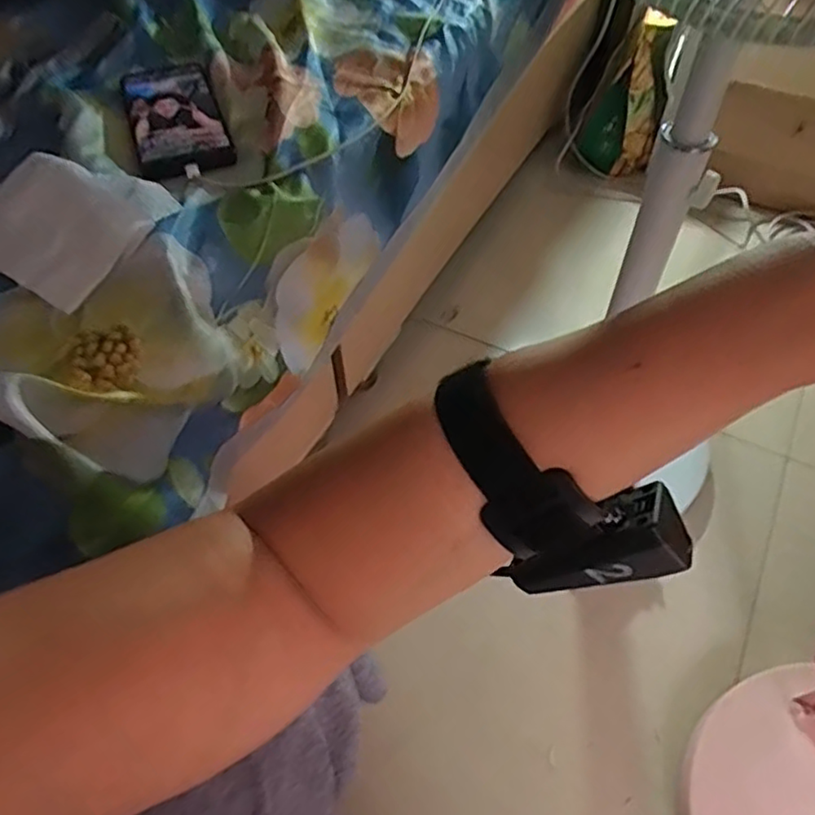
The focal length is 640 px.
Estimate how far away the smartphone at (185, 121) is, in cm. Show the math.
Edge pixels: (174, 65), (200, 173)
True size across the line of sight ~ 9.6 cm
Size in the image = sqrt((200 - 174)**2 + (173 - 65)**2) = 111 px
Distance from the camera = focal length * true size / size in the image = 640 * 9.6 / 111 = 55.4 cm
